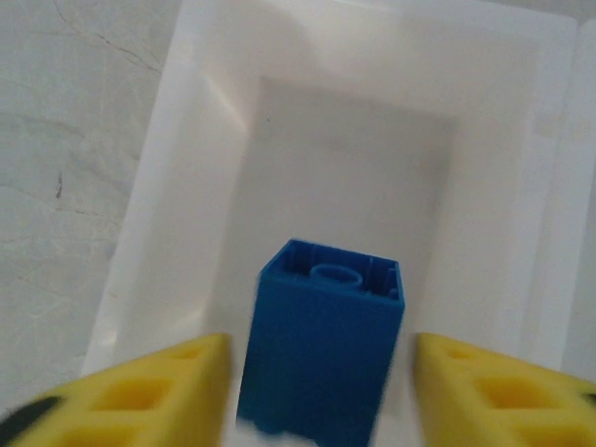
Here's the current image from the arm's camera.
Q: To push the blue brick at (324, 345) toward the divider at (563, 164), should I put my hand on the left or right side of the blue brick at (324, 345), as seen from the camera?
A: left
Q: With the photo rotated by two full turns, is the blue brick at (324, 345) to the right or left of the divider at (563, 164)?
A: left
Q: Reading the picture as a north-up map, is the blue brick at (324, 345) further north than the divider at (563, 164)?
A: no
